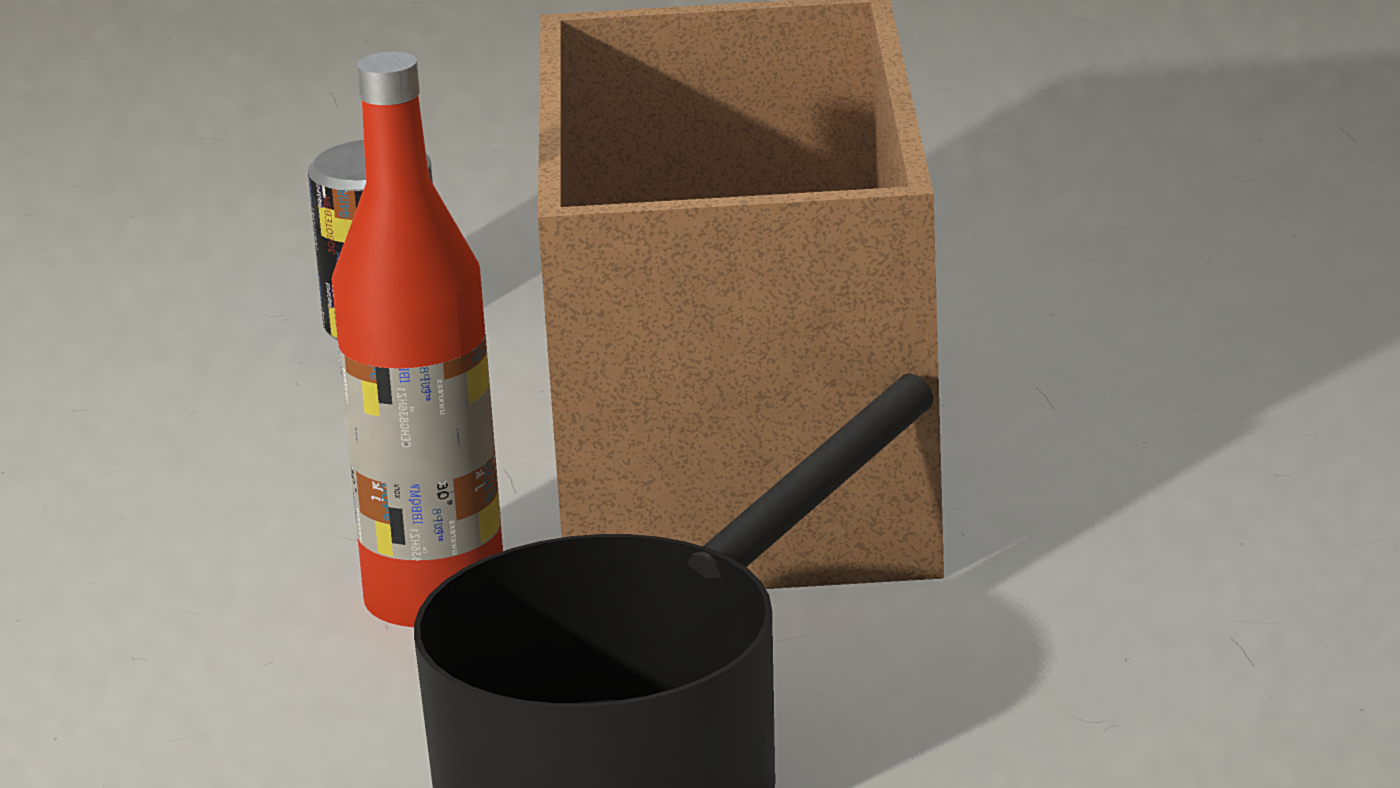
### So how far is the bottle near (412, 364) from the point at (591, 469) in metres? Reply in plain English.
About 0.12 meters apart.

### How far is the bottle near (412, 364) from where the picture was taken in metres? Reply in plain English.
Its depth is about 2.00 meters.

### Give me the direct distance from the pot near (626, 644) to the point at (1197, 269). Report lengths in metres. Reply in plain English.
0.61 meters or so.

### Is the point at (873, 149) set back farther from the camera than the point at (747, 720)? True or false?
True

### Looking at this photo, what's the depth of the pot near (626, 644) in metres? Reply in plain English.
1.96 meters or so.

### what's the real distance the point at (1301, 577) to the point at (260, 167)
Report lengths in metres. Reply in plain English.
Around 0.89 meters, point to point.

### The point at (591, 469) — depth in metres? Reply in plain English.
It's 2.05 meters away.

